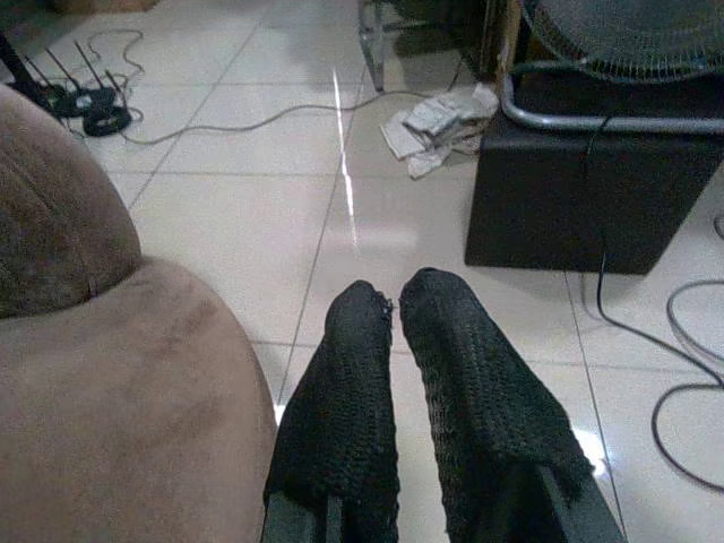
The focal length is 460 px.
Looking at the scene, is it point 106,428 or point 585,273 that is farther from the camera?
point 585,273

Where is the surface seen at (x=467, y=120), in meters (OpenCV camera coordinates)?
(0.281, -0.434, 1.313)

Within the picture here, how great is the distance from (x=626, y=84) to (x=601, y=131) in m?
0.15

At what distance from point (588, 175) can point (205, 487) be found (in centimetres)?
79.2

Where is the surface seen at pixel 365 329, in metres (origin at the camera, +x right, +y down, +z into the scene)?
(0.000, 0.010, 0.081)

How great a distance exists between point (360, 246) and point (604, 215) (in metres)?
0.54

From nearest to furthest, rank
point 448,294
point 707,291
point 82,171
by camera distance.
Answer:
point 448,294, point 82,171, point 707,291

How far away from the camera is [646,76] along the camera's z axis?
31.18 inches

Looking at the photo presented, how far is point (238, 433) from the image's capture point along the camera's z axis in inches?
18.34

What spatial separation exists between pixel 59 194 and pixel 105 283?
0.13 m

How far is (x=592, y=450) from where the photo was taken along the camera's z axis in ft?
2.65

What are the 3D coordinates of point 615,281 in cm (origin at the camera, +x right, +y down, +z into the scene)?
(55.1, 1.4, 103.9)

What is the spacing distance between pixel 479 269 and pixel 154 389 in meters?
0.79

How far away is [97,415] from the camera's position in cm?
44.4

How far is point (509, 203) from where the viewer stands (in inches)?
36.58

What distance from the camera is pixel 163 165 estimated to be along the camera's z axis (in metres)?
1.44

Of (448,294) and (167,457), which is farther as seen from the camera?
(167,457)

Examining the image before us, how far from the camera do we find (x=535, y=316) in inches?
38.99

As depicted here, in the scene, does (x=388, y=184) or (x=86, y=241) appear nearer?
(x=86, y=241)

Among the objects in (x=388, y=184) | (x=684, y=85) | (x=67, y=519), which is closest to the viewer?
(x=67, y=519)

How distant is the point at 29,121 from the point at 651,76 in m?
0.90

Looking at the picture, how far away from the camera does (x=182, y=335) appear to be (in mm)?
524

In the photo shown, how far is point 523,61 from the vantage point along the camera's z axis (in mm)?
1010
